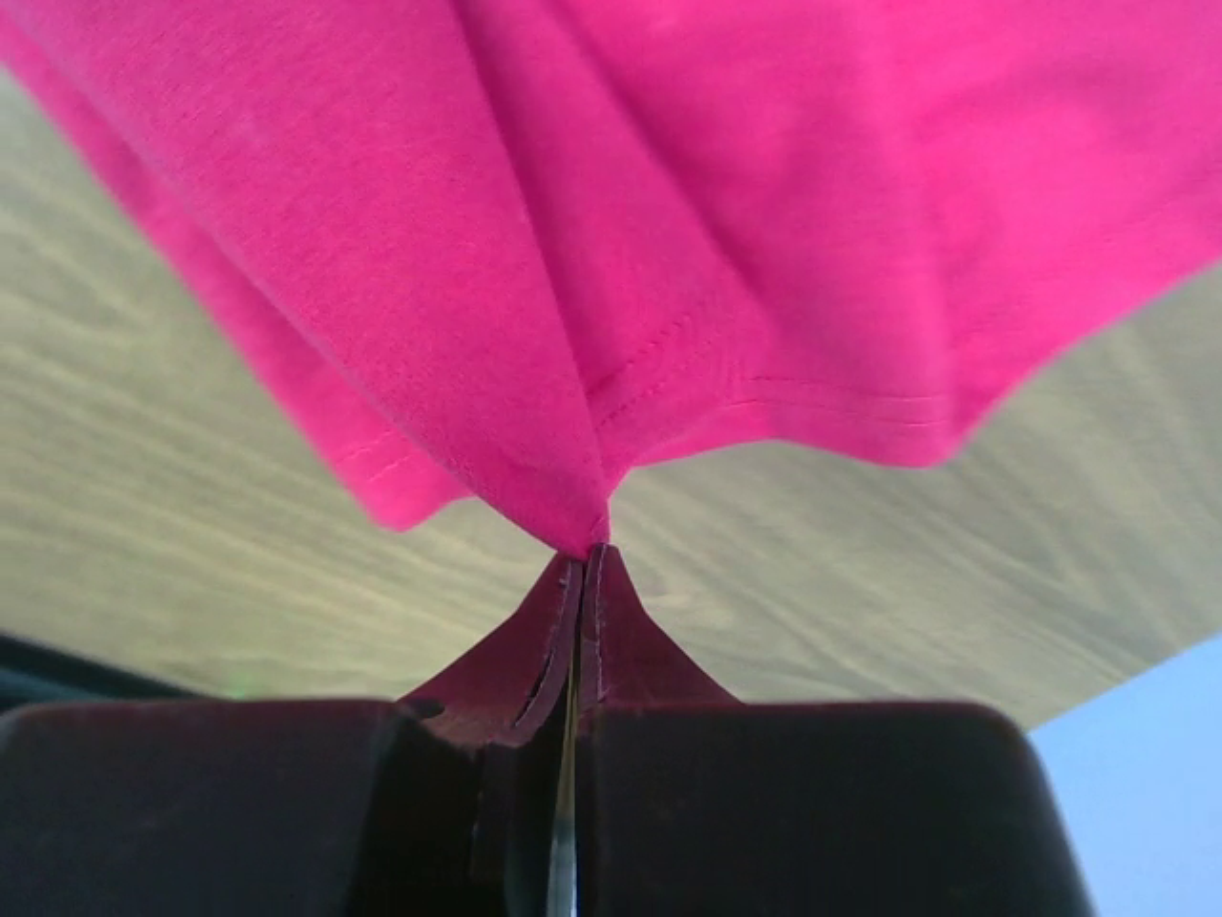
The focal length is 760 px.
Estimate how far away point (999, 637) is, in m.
0.279
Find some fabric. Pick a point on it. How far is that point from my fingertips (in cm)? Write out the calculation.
Where the fingertips would meet: pixel (588, 561), depth ≈ 14.9 cm
Fabric: pixel (531, 249), depth ≈ 13.5 cm
Ahead = object depth − fingertip depth = 13.5 − 14.9 = -1.4 cm
Right of the fingertips ≈ -1.0 cm
Down from the fingertips ≈ -5.8 cm
Total distance = √(ahead² + right² + down²) = √((-1.4)² + (-1.0)² + (-5.8)²) = 6.0 cm
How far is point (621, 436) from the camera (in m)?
0.168
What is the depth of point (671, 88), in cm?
13.0
